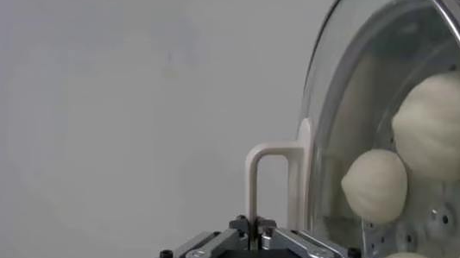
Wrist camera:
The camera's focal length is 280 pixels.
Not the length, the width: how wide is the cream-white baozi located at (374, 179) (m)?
About 0.061 m.

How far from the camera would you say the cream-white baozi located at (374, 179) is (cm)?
About 27.4 cm.

